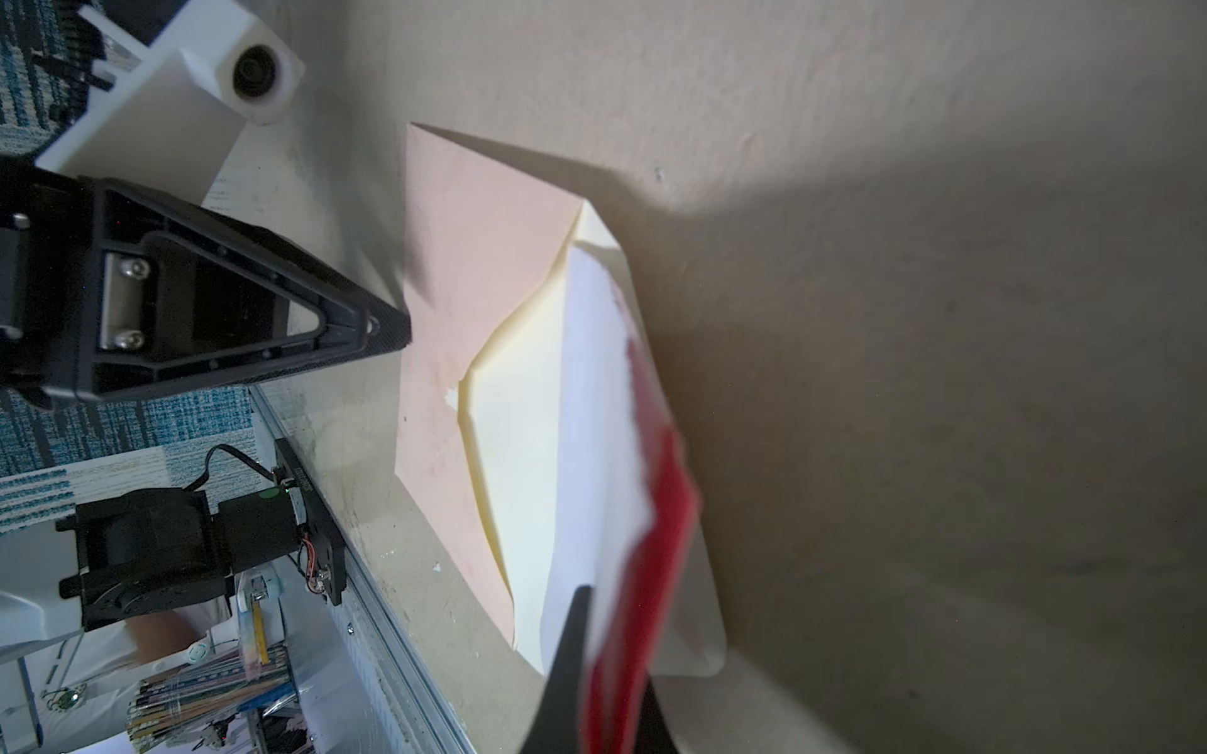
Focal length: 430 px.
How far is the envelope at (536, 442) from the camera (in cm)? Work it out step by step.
Physical span ≈ 15.8 cm
Opposite edges: (529, 662), (546, 183)
Span in pixels = √((546 - 529)² + (662 - 183)²) = 479 px
Distance = focal length · physical span / span in pixels = 430 · 15.8 / 479 = 14.2 cm
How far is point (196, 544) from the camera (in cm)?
34.8
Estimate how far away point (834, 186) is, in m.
0.07
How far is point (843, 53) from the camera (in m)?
0.06
